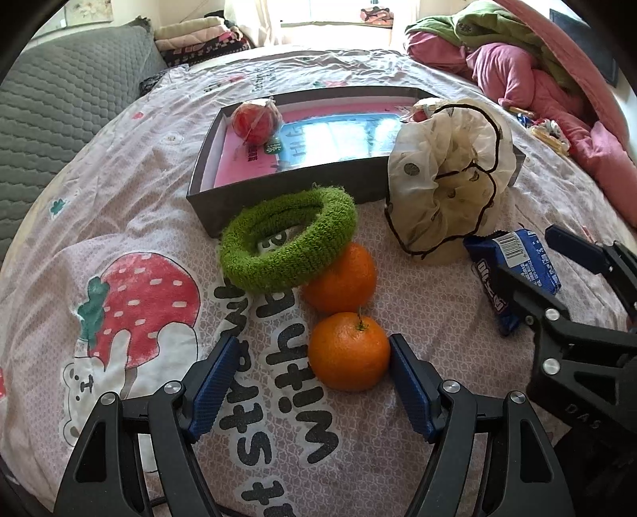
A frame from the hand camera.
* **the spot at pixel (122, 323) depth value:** 11.8 centimeters
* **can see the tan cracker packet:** No
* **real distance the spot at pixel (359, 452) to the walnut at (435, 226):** Not visible
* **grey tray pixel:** (279, 191)
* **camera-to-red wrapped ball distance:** 18.8 centimeters
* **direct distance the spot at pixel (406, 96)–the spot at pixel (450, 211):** 29.0 centimeters
